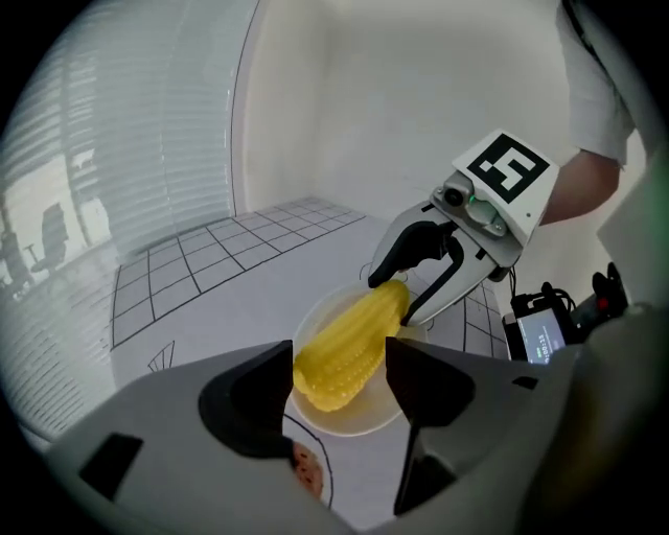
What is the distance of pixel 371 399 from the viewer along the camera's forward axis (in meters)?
0.100

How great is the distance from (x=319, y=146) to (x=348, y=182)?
168 mm

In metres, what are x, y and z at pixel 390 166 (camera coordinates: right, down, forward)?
(0.152, -0.279, 0.389)

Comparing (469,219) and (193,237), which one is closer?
(469,219)

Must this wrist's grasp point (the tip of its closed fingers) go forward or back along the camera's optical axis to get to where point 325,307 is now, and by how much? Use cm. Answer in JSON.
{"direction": "forward", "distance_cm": 5.4}

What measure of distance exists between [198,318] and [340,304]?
0.523ft

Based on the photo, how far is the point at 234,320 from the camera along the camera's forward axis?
0.471ft

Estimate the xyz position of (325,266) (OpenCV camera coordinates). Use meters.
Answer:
(-0.016, 0.002, 0.239)

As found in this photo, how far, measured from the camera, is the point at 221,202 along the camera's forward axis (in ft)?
1.074

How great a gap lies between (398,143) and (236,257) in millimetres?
473

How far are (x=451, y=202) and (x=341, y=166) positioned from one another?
1.440ft

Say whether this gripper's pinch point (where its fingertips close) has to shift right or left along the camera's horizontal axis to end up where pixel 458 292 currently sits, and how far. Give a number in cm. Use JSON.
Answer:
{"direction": "right", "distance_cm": 8.7}

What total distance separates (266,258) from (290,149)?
1.202ft

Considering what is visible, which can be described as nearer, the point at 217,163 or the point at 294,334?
the point at 294,334

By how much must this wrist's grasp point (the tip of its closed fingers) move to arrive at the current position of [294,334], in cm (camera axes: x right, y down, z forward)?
(-4.9, 1.5, 3.4)

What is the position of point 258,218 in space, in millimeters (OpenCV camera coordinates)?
(-191, -115, 357)

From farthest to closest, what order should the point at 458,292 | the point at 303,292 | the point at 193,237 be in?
the point at 193,237, the point at 303,292, the point at 458,292

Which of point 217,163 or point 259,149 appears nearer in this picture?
point 217,163

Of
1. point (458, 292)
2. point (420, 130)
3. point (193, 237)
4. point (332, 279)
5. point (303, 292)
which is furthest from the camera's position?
point (420, 130)

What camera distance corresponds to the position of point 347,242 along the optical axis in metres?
0.312

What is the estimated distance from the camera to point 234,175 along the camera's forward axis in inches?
12.34

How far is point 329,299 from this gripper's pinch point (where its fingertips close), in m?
0.066

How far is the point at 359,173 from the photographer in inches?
17.47

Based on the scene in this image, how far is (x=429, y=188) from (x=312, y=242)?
34.4 centimetres

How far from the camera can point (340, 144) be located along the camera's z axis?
426mm

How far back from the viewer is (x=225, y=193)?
1.072 ft

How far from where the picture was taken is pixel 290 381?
0.073 metres
